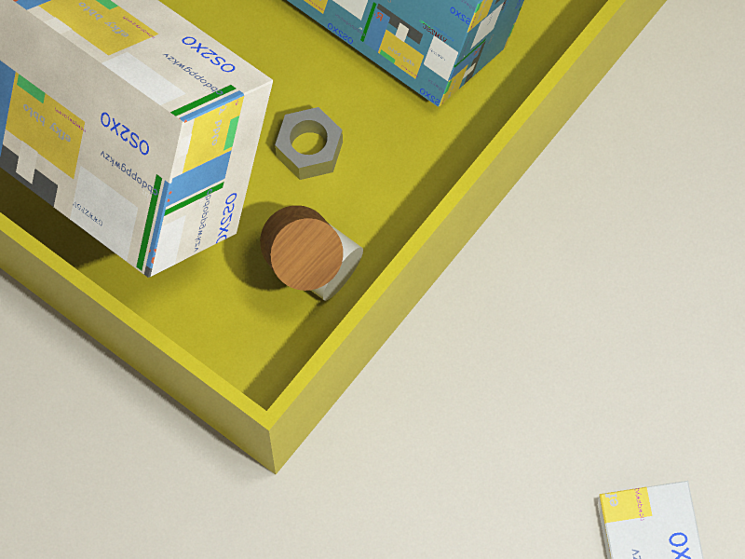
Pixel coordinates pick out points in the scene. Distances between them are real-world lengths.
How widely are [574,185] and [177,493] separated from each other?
27.2cm

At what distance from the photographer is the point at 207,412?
5.359 feet

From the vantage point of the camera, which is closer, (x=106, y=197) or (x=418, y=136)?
(x=106, y=197)

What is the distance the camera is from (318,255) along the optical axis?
63.38 inches

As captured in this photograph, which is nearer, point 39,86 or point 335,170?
point 39,86

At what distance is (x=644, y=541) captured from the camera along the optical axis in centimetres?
160.6

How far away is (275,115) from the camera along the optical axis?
5.620 ft

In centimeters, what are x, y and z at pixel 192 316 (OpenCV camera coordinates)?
(-9.6, 2.0, 167.3)

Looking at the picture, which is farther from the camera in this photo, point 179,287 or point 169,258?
point 179,287

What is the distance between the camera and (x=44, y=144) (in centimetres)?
157.6

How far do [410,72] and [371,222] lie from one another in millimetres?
83

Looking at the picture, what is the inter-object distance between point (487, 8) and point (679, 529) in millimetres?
288

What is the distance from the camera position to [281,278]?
1609 mm

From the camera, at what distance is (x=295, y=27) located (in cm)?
173.1

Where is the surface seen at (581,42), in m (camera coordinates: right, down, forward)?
(0.109, -0.124, 1.646)

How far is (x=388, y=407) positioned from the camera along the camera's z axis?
1656mm

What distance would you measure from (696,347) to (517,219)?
0.119 meters

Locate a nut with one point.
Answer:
[303, 126]
